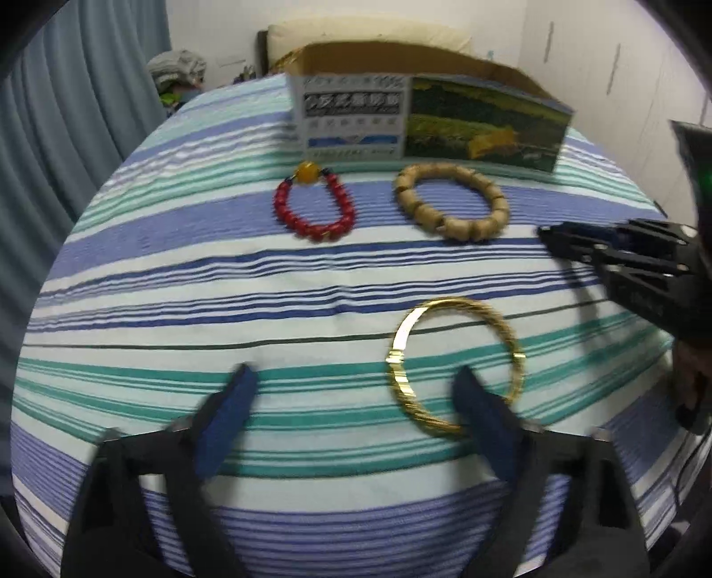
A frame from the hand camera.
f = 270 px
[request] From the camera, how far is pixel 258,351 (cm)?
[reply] 12.2 centimeters
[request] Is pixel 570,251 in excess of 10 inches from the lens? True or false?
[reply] false
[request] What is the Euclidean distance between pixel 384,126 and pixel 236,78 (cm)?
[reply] 247.7 centimeters
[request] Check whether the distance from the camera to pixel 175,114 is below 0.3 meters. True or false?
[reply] false
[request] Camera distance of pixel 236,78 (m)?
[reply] 1.649 meters
